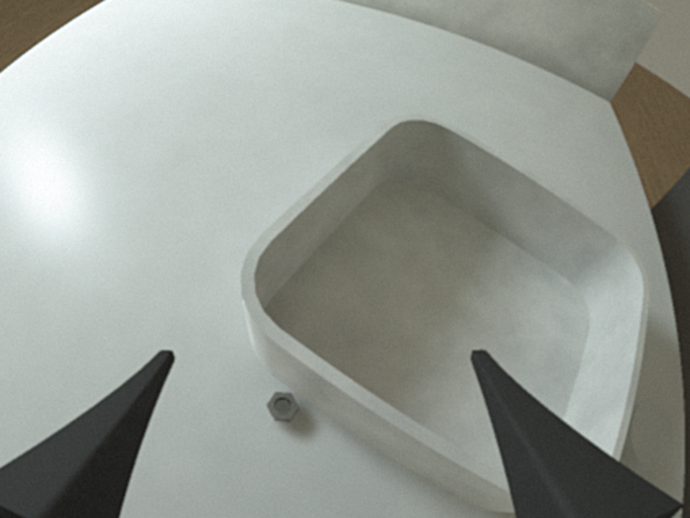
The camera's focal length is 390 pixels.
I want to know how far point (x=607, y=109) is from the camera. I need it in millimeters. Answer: 500
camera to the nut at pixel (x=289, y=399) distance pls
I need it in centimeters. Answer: 21.0
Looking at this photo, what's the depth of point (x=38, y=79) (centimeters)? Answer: 34.3
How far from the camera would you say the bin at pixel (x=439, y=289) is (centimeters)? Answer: 27.0
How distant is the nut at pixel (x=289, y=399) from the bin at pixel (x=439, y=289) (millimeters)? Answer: 130
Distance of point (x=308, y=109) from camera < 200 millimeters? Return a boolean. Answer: false
